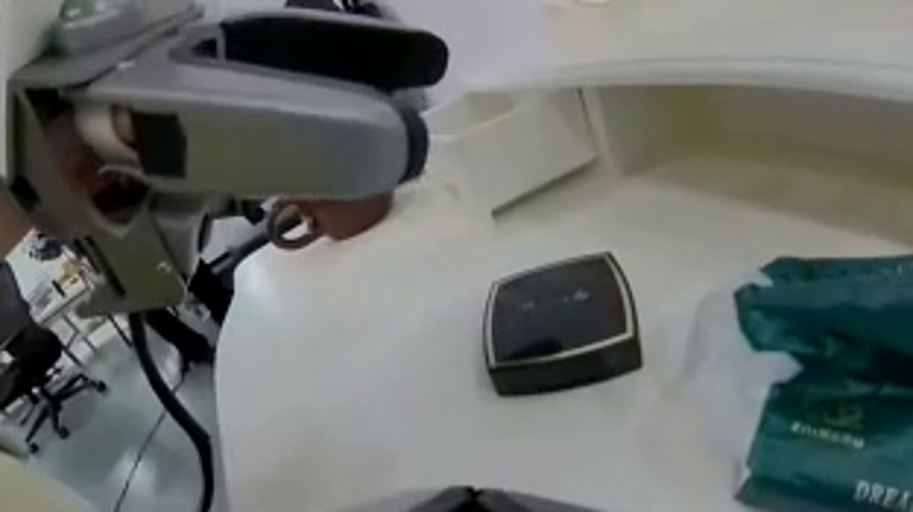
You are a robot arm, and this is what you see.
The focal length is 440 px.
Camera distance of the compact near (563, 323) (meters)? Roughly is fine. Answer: The compact near (563, 323) appears at a camera distance of 0.18m.
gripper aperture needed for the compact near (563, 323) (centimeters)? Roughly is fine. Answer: The width across the compact near (563, 323) works out to 6cm.
